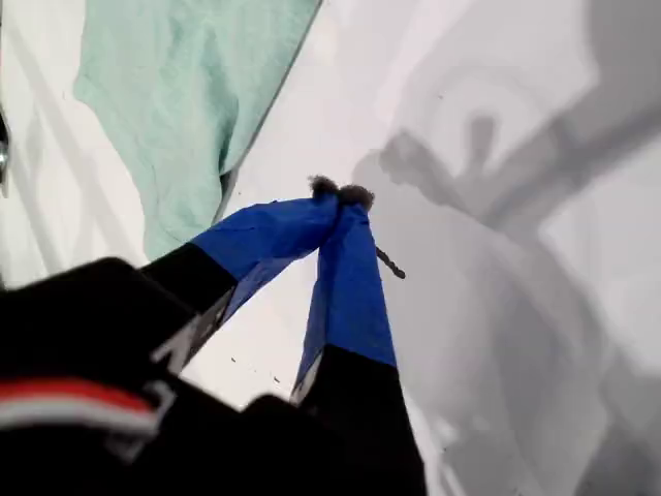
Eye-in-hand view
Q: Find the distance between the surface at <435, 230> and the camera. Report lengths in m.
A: 0.188m
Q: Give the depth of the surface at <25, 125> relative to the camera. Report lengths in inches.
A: 18.8in
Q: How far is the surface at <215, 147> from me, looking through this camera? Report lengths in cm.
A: 25.0cm
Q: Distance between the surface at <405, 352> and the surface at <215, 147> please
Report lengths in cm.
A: 13.4cm
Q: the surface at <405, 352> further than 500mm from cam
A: No
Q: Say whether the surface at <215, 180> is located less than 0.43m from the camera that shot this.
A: Yes
